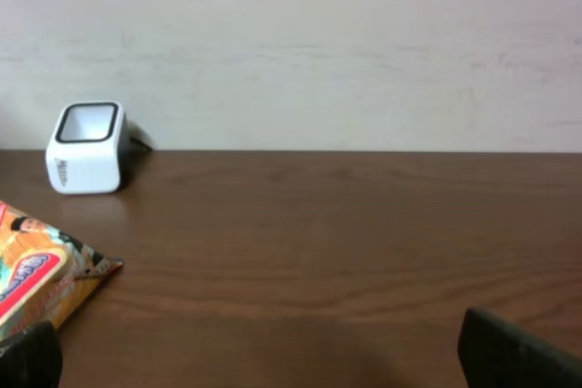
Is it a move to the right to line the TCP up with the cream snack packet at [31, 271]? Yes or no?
no
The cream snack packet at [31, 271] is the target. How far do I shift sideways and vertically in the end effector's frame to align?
16.2 cm left, 8.8 cm down
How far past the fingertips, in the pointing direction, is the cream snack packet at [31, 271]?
16.6 cm
